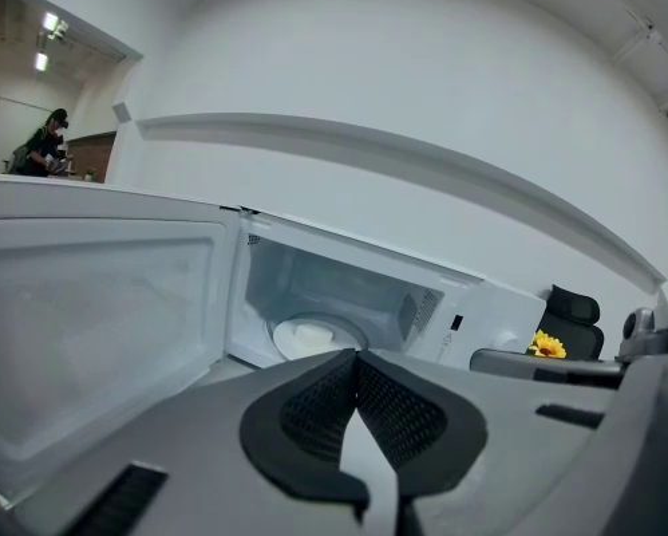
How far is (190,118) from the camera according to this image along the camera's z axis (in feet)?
3.570

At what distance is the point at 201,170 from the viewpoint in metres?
1.214

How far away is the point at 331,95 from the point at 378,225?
0.704m

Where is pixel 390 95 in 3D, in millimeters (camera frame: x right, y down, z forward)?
(246, -806, 735)

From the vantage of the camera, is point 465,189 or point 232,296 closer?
point 232,296

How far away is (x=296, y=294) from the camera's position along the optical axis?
21.76 inches

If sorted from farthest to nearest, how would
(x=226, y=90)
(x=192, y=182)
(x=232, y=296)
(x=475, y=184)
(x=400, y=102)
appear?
(x=192, y=182)
(x=226, y=90)
(x=475, y=184)
(x=400, y=102)
(x=232, y=296)

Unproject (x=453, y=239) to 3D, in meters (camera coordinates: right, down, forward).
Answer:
(0.599, -0.141, 0.907)

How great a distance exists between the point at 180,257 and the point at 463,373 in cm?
26.0

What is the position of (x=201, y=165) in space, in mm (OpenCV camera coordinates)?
(-949, -699, 1209)

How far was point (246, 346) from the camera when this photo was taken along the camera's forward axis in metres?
0.308

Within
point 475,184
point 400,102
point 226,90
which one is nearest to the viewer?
point 400,102

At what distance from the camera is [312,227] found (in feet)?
0.825

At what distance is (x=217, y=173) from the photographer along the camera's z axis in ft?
3.884

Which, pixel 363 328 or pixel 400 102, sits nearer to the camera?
pixel 363 328

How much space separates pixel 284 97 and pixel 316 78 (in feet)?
0.642

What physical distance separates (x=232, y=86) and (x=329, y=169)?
2.836 feet

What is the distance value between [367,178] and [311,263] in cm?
65.5

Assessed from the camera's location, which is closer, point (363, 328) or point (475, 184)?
point (363, 328)

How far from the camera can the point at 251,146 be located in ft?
3.605

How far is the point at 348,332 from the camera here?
1.431ft

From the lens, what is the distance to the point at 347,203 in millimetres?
1014

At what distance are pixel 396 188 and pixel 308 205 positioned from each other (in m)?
0.478
